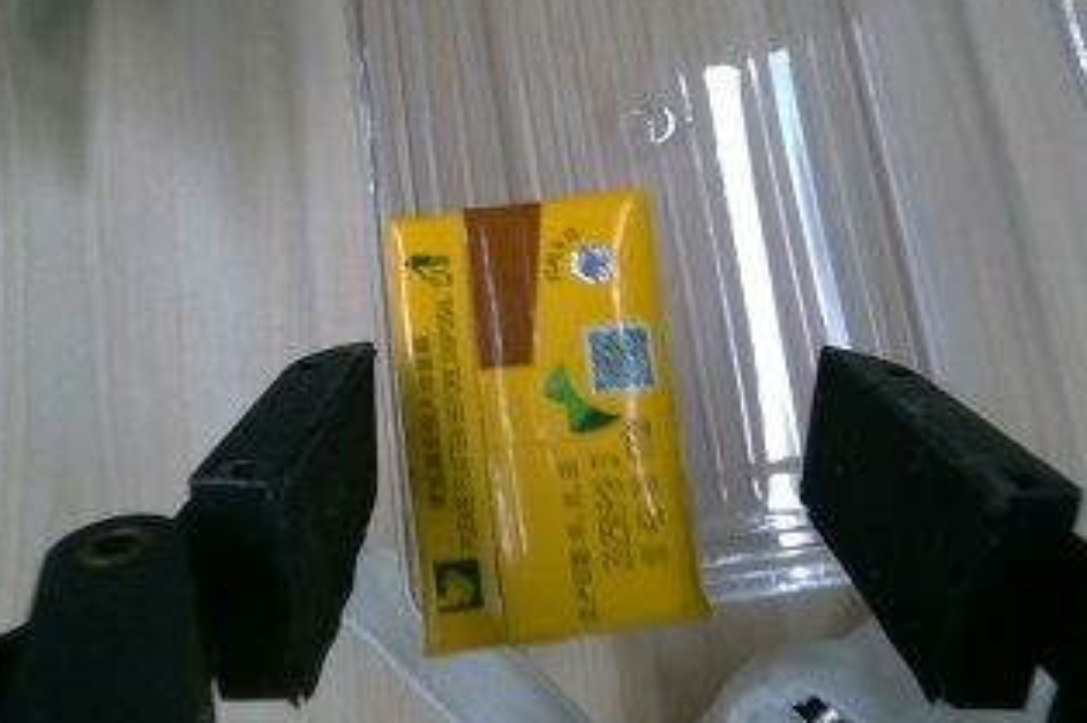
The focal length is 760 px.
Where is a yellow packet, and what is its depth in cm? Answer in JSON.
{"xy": [552, 527], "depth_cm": 10.3}
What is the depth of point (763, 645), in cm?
20.7
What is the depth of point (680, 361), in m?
0.222
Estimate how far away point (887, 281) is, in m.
0.227
